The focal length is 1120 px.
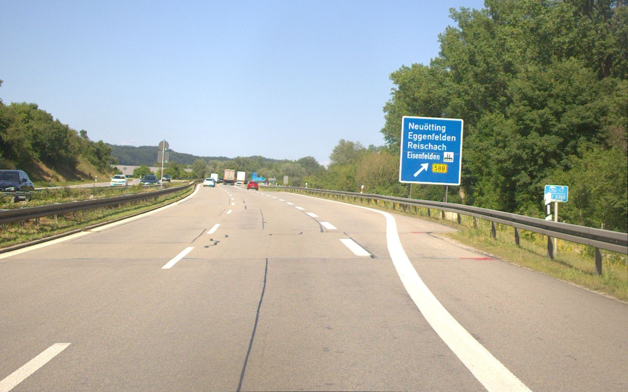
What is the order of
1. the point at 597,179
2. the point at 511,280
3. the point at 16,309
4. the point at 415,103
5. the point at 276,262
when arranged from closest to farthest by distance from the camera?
1. the point at 16,309
2. the point at 511,280
3. the point at 276,262
4. the point at 415,103
5. the point at 597,179

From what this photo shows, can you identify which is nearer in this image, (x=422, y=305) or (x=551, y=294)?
(x=422, y=305)

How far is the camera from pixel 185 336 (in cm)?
1098

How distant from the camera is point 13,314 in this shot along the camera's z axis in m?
12.8

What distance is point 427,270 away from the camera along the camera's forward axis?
18.9 metres

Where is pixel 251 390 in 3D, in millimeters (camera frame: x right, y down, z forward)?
(-438, 1421, 8086)

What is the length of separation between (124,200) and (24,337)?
33.3 m

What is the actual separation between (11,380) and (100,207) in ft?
111

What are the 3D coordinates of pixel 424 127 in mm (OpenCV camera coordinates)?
(6356, -3624, 63570)

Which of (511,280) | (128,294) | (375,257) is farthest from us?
(375,257)

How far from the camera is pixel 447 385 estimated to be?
8.41m

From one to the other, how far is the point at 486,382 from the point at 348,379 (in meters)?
1.05

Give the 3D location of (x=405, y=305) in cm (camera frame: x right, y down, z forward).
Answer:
(114, 137, 1368)

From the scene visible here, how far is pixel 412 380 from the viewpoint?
8.47m

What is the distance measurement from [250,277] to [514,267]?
4.85m

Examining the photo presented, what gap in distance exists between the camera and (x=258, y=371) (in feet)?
29.5

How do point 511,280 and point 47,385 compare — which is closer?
point 47,385

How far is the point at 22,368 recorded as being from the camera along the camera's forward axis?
9.24 metres

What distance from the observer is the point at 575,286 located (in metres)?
16.1

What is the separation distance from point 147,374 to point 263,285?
7.37 m

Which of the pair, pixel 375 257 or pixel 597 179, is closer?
pixel 375 257

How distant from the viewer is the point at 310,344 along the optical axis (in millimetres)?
10385

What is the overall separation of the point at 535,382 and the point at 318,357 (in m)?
2.07
